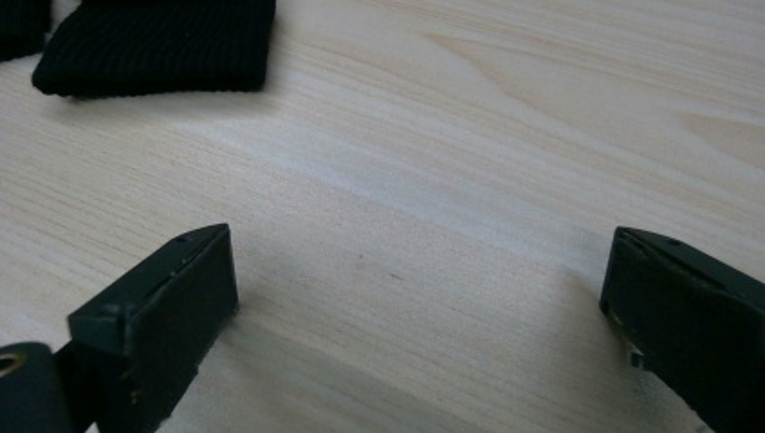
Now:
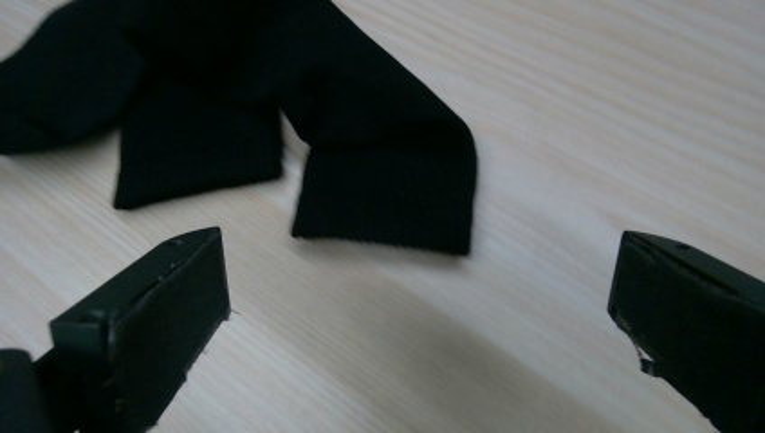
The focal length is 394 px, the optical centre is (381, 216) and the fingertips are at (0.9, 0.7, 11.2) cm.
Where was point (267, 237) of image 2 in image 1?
[17, 109]
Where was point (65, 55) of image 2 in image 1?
out of view
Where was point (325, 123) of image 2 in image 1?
out of view
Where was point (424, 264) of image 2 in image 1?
[220, 107]
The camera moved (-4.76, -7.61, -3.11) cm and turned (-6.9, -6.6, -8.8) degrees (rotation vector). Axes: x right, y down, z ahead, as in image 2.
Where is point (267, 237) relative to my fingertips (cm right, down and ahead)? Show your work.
In image 1: (17, 109)
Lens distortion: small
With the camera's turn undone = (17, 109) rotated by (6.9, 6.6, 8.8) degrees = (101, 19)
Parallax in y = 19 - 237 = -218 px
Pixels from centre = 19 - 216 = -197 px
Depth = (focal length · move down - pixels from centre · move ahead) / parallax = (394 · (-7.61) - (-197) · (-3.11)) / (-218) = (-2998.34 - 612.67) / (-218) = -3611.01 / (-218) = 16.6 cm
Right of the camera = (x - centre x) · depth / focal length = (267 - 381) · 16.6 / 394 = -4.8 cm
Down from the camera = (y - centre y) · depth / focal length = (237 - 216) · 16.6 / 394 = 0.9 cm
From the fingertips = (right, down, depth) - fingertips = (-4.8, 0.9, 16.6) - (0.9, 0.7, 11.2) = (-5.7, 0.2, 5.4) cm
If I closed now, would that point be between the fingertips? no
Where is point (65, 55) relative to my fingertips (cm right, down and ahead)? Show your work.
In image 1: out of view, so can't triangulate
Depth ≈ 20.0 cm
Right of the camera ≈ -16.2 cm
Down from the camera ≈ -8.3 cm
From the fingertips = (right, down, depth) - fingertips = (-16.2, -8.3, 20.0) - (0.9, 0.7, 11.2) = (-17.1, -9.0, 8.8) cm
If I closed now, would that point be between the fingertips? no
